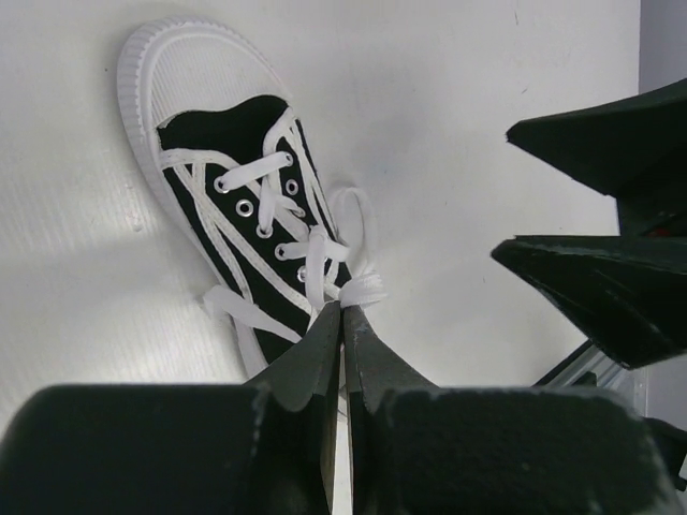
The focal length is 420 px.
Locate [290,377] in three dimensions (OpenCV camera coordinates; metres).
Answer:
(-0.011, 0.022, 0.083)

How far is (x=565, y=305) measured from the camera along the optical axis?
0.189m

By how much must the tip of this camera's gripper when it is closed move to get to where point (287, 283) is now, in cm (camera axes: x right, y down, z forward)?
(-2.9, -0.7, 6.5)

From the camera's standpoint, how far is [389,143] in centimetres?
33.2

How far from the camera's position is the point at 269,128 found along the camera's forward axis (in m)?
0.229

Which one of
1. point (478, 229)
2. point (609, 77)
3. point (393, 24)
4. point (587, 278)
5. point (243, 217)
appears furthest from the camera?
point (609, 77)

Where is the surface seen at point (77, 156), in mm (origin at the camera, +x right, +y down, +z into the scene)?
(-137, -55, 213)

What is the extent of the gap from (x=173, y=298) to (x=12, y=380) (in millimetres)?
86

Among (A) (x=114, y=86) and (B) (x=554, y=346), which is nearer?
(A) (x=114, y=86)

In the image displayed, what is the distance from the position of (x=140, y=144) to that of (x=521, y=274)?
19.3cm

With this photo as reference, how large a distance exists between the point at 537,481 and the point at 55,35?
0.860ft

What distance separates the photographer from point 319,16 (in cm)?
28.1

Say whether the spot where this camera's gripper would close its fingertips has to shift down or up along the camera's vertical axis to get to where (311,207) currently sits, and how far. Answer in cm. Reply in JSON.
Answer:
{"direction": "up", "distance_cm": 5.0}

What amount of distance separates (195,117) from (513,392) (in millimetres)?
212

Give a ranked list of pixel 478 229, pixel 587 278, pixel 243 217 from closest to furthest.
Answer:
pixel 587 278, pixel 243 217, pixel 478 229

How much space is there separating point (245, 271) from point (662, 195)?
0.735 feet

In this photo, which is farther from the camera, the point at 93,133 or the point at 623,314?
the point at 93,133

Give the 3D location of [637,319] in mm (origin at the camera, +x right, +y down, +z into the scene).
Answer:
(124, 23, 177)

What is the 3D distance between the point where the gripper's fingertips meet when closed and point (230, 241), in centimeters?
8.8

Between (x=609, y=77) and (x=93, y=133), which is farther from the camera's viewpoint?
(x=609, y=77)

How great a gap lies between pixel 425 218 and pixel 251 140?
0.623 ft

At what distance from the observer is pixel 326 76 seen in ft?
0.954

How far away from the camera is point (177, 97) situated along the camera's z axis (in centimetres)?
20.1

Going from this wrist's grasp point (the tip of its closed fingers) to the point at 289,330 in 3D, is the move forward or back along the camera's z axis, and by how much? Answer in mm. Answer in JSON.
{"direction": "forward", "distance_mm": 74}

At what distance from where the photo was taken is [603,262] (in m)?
0.165

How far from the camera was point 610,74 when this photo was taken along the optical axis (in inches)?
20.80

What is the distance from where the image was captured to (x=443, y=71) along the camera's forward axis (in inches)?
14.05
